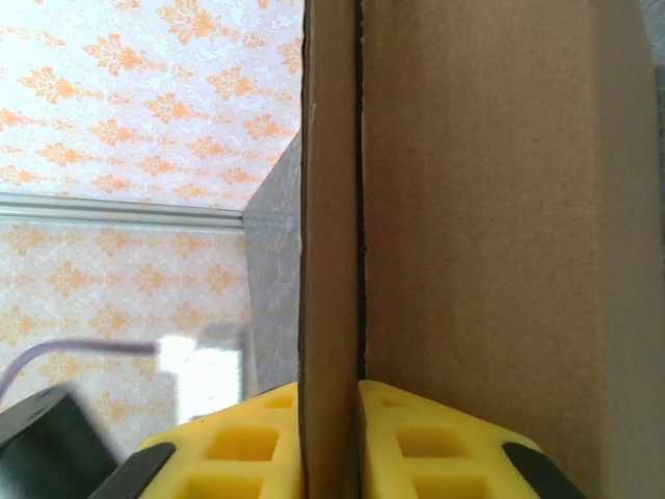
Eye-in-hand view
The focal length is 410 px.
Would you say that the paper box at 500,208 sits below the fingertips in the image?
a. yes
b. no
b
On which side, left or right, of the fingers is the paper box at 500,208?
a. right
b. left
a
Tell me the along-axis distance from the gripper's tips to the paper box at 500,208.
18 millimetres
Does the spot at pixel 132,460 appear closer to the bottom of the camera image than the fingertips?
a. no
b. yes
b
